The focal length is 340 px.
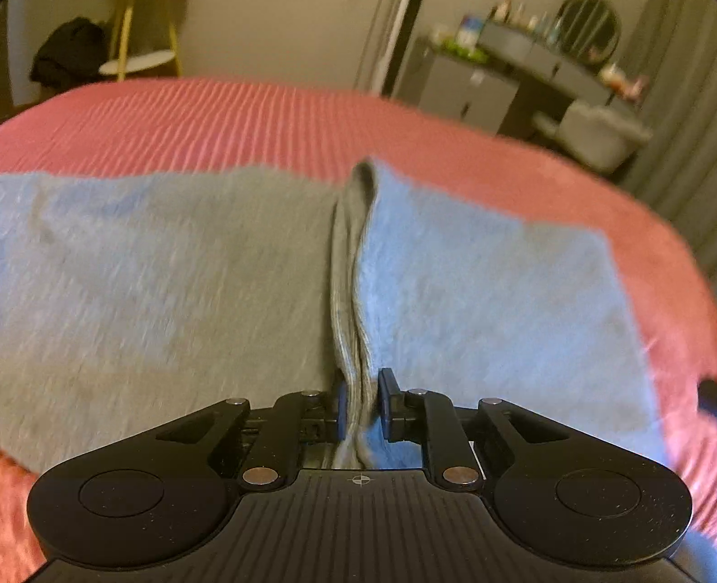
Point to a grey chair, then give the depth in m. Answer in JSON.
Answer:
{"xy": [594, 131], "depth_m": 1.103}

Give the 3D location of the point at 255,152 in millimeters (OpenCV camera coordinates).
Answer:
(-99, -133, 299)

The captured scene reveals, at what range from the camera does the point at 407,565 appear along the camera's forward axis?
0.132 feet

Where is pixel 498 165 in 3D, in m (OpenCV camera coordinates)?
(0.194, -0.176, 0.426)

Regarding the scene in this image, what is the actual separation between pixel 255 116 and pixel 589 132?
145.8 centimetres

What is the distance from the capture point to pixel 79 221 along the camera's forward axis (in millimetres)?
194

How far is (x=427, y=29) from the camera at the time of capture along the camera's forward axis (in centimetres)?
127.7

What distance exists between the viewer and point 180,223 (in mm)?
219

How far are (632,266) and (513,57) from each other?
1249 millimetres

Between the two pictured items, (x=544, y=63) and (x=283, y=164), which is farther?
(x=544, y=63)

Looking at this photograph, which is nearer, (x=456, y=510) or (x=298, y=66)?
(x=456, y=510)

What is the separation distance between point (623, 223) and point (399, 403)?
62.1 centimetres

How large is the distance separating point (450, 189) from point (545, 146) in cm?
148.1

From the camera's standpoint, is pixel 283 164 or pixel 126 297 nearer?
pixel 126 297

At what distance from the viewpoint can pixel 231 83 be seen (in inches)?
15.49

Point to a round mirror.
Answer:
(590, 29)

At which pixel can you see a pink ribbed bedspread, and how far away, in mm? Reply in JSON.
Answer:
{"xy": [250, 122], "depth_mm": 332}

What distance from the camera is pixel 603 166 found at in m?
1.211

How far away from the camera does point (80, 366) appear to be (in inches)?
5.89

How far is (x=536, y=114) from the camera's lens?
134.1 centimetres
